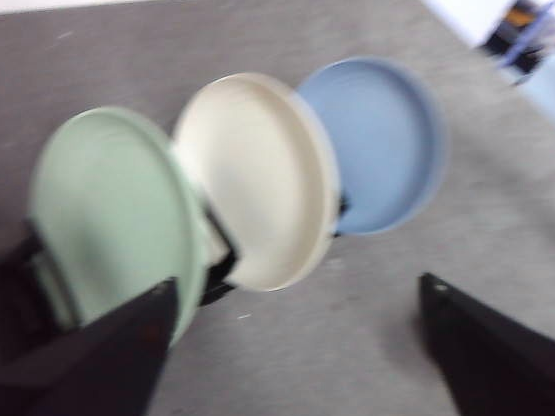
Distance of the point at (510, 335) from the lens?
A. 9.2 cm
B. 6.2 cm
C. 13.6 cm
A
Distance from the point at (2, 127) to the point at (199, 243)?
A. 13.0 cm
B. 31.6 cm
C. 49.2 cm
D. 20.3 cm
B
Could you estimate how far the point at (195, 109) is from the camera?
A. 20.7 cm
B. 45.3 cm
B
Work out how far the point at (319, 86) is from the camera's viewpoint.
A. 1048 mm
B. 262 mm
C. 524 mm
C
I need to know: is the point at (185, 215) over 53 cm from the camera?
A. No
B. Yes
A
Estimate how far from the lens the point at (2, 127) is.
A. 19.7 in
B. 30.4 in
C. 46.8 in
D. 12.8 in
A
